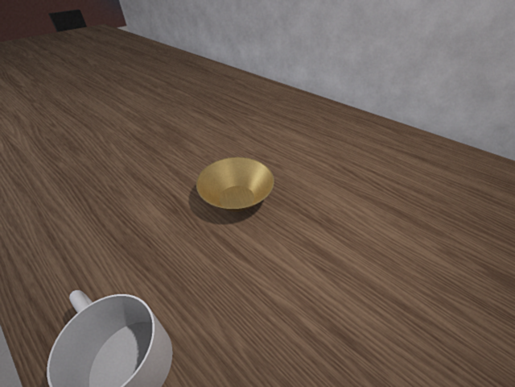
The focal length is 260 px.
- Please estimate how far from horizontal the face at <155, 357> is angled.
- 90°
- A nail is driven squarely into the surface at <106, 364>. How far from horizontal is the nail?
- 90°
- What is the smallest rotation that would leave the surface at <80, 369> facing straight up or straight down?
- 89°
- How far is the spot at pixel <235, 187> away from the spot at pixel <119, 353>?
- 24.4 cm
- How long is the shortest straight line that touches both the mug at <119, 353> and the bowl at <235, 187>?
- 13.5 cm
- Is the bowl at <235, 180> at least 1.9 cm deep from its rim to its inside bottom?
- Yep
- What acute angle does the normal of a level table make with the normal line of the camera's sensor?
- 46°
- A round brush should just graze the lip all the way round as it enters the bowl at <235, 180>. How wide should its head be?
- 10.4 cm
